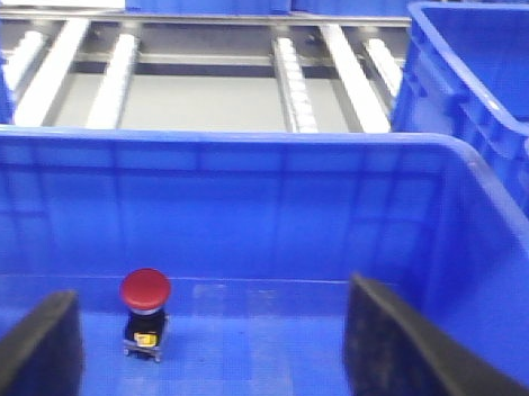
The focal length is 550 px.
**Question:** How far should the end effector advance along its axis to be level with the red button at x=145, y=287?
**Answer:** 10.7 inches

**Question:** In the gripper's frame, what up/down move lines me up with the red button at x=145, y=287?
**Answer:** down: 6.4 inches

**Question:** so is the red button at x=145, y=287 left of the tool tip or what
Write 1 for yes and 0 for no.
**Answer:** 1

